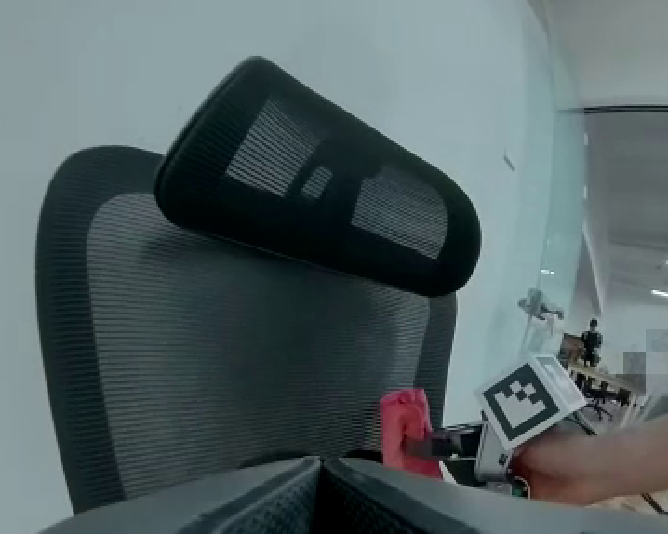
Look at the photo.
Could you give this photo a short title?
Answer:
Wiping down a mesh office chair
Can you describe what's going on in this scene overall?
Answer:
A black mesh office chair with a headrest fills much of the view, in front of a pale wall. On the right, a hand holds a device with a black-and-white marker, and a pink cloth is held against the chair's backrest. An office-like area with desks and chairs is visible in the background.
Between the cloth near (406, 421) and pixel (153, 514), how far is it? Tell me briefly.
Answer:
Straight-line distance, pixel (153, 514) to the cloth near (406, 421): 0.308 metres.
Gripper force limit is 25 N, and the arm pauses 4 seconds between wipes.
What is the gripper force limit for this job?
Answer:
The gripper force limit is 25 N.
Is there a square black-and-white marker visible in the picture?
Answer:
Yes, there is.
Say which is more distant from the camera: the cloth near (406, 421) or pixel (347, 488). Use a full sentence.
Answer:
Between the cloth near (406, 421) and pixel (347, 488), the more distant from the lens is the cloth near (406, 421).
